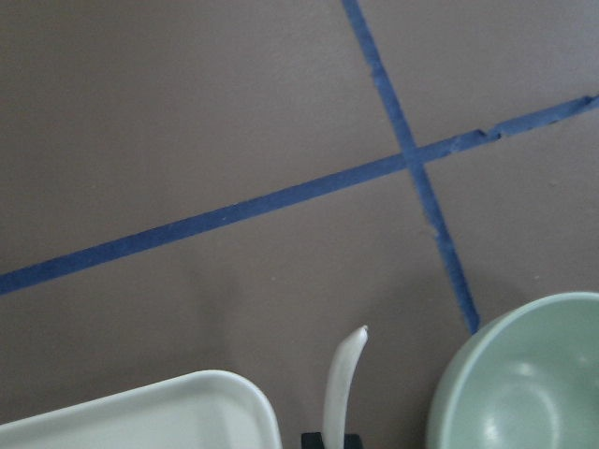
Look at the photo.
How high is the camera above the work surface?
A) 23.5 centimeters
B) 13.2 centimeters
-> A
